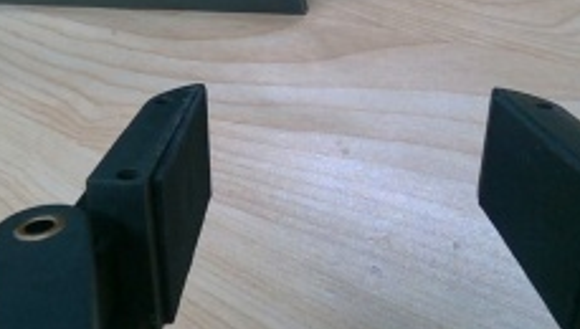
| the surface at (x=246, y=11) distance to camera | 22.8 cm |
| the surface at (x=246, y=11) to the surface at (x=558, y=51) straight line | 12.2 cm |
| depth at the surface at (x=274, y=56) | 21.1 cm |
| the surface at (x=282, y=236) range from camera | 17.0 cm |
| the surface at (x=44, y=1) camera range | 27.4 cm |
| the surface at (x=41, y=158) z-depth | 21.8 cm |
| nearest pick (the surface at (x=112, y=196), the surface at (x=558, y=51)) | the surface at (x=112, y=196) |
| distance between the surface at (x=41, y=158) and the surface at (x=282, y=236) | 10.9 cm |
